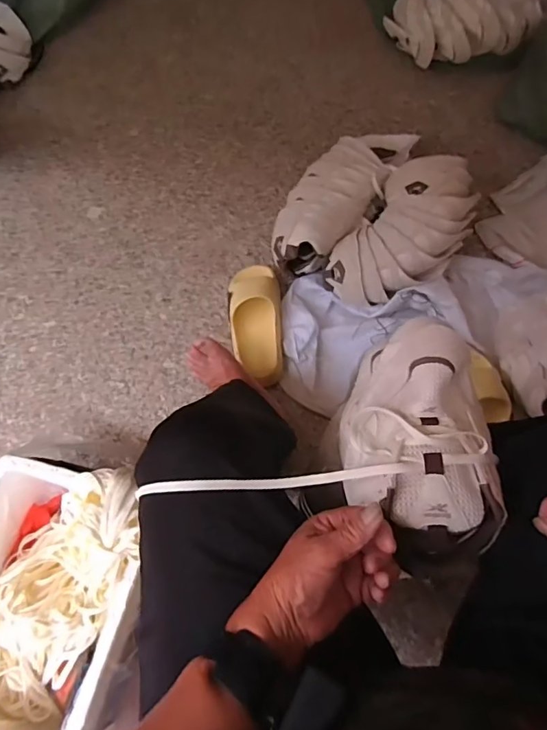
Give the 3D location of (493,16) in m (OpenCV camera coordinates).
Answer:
(0.513, -0.811, 1.137)

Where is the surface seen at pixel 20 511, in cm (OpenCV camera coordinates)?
(-39.5, 22.8, 78.4)

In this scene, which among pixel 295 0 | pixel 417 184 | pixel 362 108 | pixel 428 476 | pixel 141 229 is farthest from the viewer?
pixel 295 0

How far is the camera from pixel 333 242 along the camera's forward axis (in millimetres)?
950

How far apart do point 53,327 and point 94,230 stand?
0.24 metres

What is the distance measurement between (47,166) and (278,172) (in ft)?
1.77

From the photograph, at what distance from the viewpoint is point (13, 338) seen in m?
0.98

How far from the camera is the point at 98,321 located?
99.6 centimetres

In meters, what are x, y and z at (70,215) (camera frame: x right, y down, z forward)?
(-0.447, -0.330, 1.095)

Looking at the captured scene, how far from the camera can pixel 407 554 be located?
1.451ft

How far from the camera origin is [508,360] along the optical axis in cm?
86.9

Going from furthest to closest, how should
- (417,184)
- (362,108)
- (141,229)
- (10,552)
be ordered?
(362,108)
(141,229)
(417,184)
(10,552)

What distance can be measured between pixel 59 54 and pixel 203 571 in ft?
4.57

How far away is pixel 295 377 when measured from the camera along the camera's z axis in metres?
0.93

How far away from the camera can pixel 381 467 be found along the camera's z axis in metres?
0.43

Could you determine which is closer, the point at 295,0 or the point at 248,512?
the point at 248,512

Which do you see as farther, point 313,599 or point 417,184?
point 417,184

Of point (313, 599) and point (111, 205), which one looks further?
point (111, 205)

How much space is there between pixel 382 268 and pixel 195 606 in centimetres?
67.9

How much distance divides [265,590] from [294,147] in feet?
3.44

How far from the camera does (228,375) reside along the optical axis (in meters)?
0.83

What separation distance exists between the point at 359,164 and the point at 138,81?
2.208 feet

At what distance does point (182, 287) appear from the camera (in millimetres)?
1020
